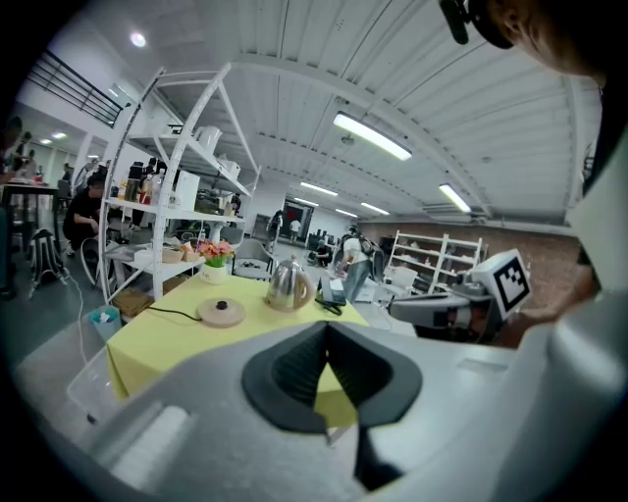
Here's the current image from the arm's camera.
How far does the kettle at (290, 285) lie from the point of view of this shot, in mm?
roughly 558 millimetres

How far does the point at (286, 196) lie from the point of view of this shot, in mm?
roughly 5439 millimetres

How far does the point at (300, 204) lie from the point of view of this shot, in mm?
roughly 5429 millimetres

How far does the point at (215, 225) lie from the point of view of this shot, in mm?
roughly 1529 millimetres

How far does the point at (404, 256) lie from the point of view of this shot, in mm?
roughly 4672 millimetres

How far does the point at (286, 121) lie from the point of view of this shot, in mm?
roughly 2118 millimetres

